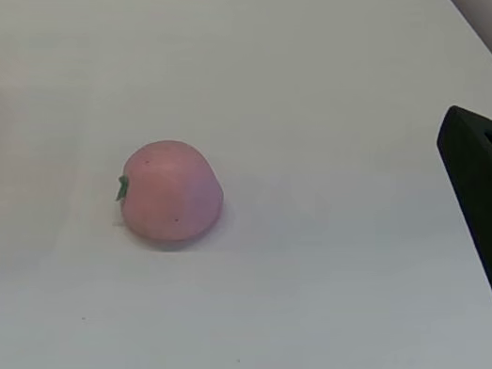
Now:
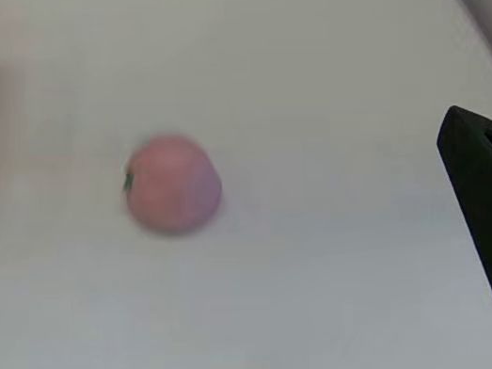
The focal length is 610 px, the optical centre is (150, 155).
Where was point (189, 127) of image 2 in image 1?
[189, 133]
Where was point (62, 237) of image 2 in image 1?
[53, 245]
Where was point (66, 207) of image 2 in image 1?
[57, 214]
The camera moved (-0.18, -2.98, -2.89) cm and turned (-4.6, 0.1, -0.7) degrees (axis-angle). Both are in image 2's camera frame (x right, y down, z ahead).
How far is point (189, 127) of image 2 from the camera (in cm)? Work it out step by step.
In image 1: (189, 133)
Lens distortion: small
Without the rotation = (189, 133) rotated by (4.6, -0.1, 0.7) degrees = (189, 84)
Disparity in y = 84 - 127 = -43 px
Pixels from centre = 84 - 155 = -71 px
Depth = (focal length * move down - pixels from centre * move ahead) / disparity = (610 * (-2.98) - (-71) * (-2.89)) / (-43) = (-1817.8 - 205.19) / (-43) = -2022.99 / (-43) = 47.0 cm
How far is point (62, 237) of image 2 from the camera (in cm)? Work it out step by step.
In image 1: (53, 245)
Lens distortion: small
Without the rotation = (53, 245) rotated by (4.6, -0.1, 0.7) degrees = (52, 194)
Disparity in y = 194 - 237 = -43 px
Pixels from centre = 194 - 155 = 39 px
Depth = (focal length * move down - pixels from centre * move ahead) / disparity = (610 * (-2.98) - 39 * (-2.89)) / (-43) = (-1817.8 - (-112.71)) / (-43) = -1705.09 / (-43) = 39.7 cm
